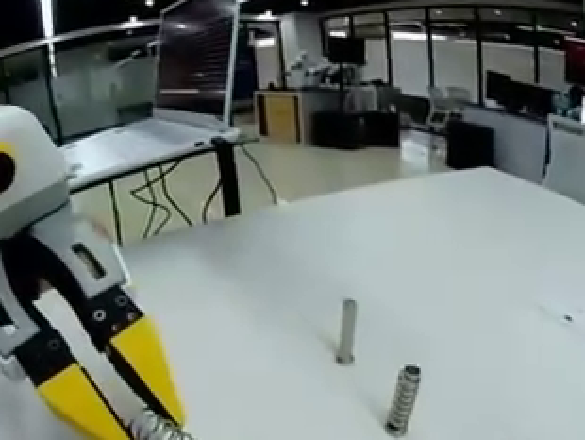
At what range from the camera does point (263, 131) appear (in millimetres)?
5501

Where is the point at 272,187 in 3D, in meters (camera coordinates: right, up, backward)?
(-0.166, 0.281, -3.507)

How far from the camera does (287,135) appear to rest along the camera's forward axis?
526.3cm

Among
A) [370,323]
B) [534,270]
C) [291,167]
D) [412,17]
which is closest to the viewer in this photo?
[370,323]

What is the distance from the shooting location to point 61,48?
17.161 ft

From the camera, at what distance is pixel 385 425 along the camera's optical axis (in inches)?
10.20

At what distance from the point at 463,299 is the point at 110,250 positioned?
0.38 meters

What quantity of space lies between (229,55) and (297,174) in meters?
3.40

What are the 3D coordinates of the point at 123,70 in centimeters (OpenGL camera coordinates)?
(-251.5, 252.4, -575.1)

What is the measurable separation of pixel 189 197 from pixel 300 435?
10.381ft

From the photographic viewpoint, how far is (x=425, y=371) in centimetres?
31.4

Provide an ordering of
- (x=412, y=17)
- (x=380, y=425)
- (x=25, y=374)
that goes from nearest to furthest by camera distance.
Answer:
(x=25, y=374) < (x=380, y=425) < (x=412, y=17)

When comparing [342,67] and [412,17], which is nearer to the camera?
[342,67]

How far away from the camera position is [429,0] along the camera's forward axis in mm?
5409

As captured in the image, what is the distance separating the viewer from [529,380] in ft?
0.98

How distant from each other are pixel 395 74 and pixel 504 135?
2784mm

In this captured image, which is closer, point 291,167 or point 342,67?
point 291,167

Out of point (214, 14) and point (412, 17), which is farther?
point (412, 17)

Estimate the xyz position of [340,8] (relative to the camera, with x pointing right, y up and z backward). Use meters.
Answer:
(0.998, 3.625, -6.169)

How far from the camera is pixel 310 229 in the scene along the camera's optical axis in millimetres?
603

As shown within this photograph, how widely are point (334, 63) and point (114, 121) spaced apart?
11.475ft

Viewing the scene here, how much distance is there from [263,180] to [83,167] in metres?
3.07

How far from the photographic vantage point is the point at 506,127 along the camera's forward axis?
12.572ft
